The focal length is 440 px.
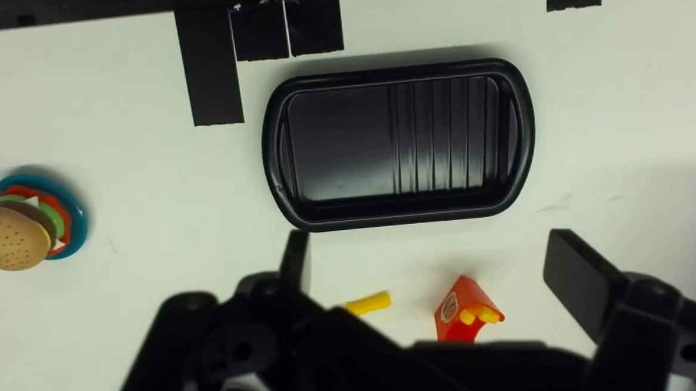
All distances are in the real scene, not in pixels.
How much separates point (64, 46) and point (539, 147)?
473 mm

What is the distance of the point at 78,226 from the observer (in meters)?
0.453

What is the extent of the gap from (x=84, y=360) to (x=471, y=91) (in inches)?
21.37

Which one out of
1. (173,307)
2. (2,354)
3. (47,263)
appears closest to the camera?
(173,307)

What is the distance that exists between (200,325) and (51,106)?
427 mm

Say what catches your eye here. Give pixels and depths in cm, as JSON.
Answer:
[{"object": "yellow chip", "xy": [369, 303], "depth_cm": 50.3}, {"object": "flat black tray", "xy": [395, 144], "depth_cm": 44.3}]

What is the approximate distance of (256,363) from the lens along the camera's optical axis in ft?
0.383

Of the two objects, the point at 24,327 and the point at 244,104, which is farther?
the point at 24,327

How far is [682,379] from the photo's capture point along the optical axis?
0.585m

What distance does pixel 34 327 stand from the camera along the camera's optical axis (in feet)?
1.669

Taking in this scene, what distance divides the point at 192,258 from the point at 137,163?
118mm

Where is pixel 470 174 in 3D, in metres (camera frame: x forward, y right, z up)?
(0.457, 0.128, 0.022)

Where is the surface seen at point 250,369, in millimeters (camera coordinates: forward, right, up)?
(119, -27, -48)

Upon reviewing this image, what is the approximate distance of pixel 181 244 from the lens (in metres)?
0.477

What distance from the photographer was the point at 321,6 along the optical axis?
399mm

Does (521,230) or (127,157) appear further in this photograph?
(521,230)

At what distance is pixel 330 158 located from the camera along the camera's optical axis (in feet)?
1.465

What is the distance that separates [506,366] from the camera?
9.0cm
